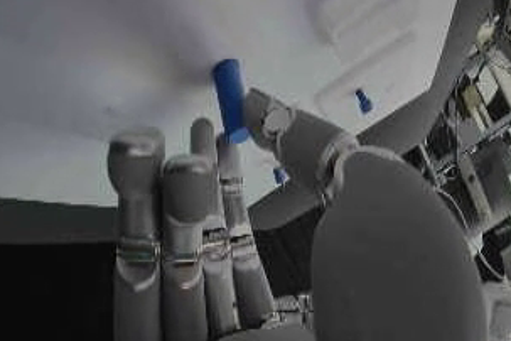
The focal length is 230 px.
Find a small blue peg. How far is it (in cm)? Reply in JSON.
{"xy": [228, 97], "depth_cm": 12.0}
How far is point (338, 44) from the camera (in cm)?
15.9
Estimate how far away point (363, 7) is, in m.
0.133
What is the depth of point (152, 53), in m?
0.101
